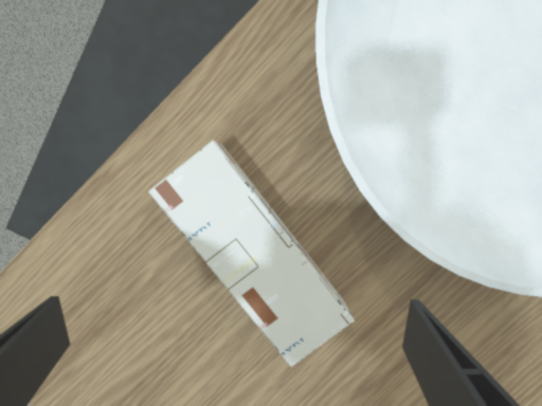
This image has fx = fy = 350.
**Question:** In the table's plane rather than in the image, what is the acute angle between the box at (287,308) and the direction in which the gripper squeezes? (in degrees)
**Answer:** 52

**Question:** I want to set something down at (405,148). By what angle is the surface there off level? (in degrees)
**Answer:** 27

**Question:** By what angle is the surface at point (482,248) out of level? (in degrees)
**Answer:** 37

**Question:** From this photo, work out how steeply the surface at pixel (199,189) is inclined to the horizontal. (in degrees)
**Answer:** 0

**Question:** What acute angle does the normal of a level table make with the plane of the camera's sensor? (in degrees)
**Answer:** 84

